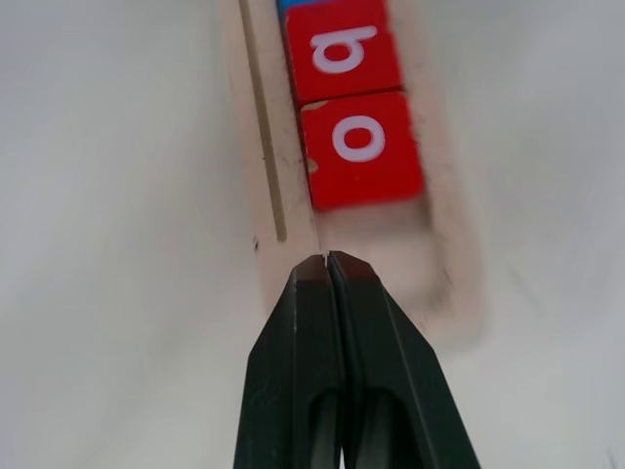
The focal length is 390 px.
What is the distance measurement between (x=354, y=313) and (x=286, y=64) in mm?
88

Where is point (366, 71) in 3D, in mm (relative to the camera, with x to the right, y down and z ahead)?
(18, -48, 112)

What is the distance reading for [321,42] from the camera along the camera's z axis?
4.58 inches

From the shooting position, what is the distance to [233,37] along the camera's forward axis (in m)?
0.130

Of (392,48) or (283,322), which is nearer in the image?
(283,322)

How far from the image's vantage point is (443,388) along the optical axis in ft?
0.199

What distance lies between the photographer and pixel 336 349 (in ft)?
0.206

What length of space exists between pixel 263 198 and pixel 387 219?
0.039 metres

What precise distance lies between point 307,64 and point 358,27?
0.020 m

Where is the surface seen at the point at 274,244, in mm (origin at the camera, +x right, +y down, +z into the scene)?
(-9, 3, 115)

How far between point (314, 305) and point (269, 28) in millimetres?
100

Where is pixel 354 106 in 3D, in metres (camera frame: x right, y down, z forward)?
(0.014, -0.037, 0.111)

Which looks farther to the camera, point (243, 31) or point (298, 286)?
point (243, 31)

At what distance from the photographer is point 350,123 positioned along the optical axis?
11.0 centimetres

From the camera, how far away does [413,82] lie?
0.393 ft

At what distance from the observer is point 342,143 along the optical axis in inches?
4.33

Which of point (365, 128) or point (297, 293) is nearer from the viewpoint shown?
point (297, 293)

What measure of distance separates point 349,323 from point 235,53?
0.103 meters

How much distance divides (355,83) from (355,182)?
0.096 feet

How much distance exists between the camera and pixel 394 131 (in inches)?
4.33

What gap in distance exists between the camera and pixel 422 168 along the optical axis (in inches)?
4.42
